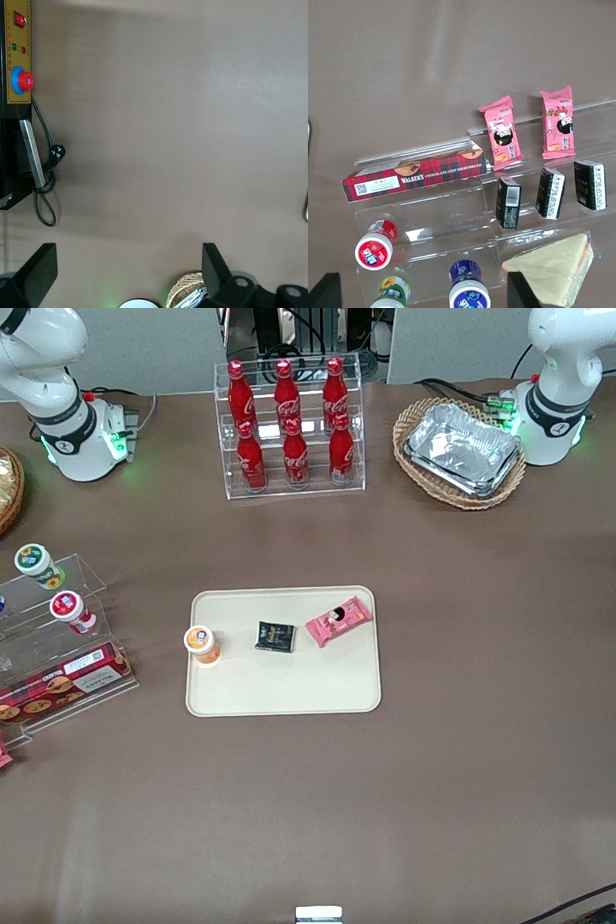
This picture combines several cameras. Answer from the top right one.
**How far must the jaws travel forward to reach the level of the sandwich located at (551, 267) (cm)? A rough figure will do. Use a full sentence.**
Projected onto the approach axis, the distance from the fingertips to the sandwich located at (551, 267) comes to 24 cm.

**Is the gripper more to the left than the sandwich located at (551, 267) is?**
yes

